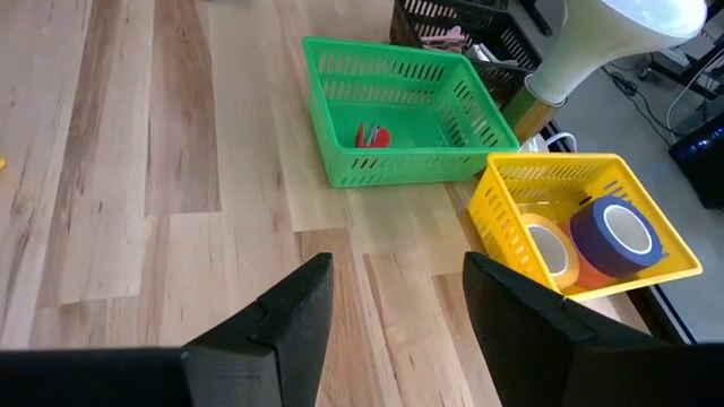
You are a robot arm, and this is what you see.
how far do the fingers have to go forward to get to the yellow basket near (541, 172)
Measure in cm.
Answer:
19.3 centimeters
How far is the yellow basket near (541, 172) displaced sideways from the gripper fingers, in cm?
Answer:
right 12.8 centimeters
